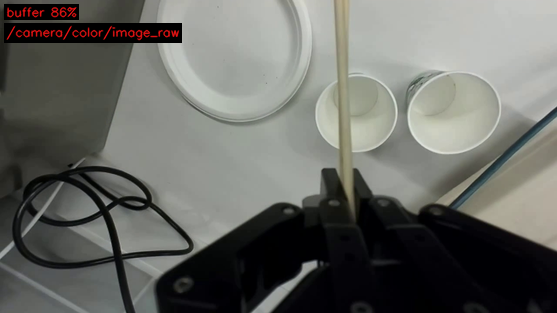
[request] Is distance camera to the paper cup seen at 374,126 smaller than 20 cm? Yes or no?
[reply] No.
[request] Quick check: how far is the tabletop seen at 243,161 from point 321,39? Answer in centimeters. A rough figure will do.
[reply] 23 cm.
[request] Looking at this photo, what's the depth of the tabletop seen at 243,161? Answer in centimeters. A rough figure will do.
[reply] 53 cm.
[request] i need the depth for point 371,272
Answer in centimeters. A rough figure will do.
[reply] 8 cm.
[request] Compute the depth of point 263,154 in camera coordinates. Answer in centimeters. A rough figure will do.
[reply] 52 cm.
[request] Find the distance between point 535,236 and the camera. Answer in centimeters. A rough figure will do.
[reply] 40 cm.
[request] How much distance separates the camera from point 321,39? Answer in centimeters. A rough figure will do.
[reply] 43 cm.
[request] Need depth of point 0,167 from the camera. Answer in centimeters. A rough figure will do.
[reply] 39 cm.
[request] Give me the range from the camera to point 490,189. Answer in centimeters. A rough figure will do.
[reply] 40 cm.
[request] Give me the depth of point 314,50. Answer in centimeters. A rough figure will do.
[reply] 44 cm.
